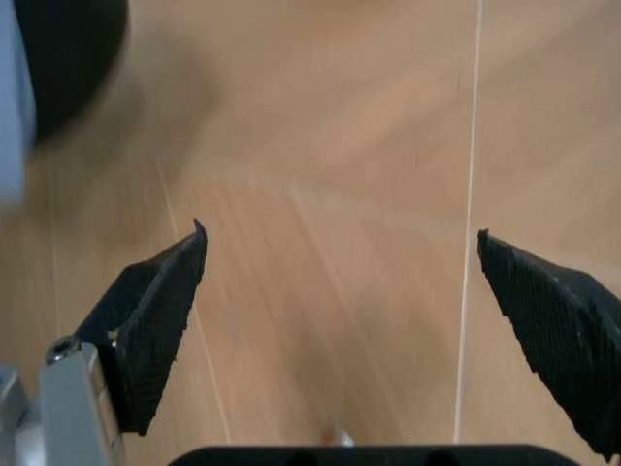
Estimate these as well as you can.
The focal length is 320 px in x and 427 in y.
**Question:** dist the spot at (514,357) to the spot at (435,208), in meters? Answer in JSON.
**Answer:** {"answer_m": 0.150}

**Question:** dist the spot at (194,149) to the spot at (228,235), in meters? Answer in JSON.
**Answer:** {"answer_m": 0.137}

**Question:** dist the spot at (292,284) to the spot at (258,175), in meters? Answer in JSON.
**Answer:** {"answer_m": 0.137}

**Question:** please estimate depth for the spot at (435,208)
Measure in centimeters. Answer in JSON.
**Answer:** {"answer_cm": 39.1}

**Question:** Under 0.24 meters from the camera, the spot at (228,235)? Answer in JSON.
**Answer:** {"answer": false}

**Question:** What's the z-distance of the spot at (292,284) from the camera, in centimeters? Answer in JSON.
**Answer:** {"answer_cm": 36.7}

